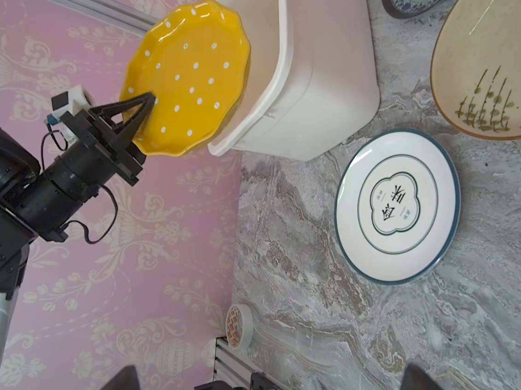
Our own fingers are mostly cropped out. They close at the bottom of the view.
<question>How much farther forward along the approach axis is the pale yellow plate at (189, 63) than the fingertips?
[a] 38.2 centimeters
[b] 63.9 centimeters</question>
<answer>a</answer>
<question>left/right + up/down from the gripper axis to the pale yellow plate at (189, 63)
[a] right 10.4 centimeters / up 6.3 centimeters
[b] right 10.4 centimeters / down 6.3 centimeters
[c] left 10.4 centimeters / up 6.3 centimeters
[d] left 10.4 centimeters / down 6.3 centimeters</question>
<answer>c</answer>
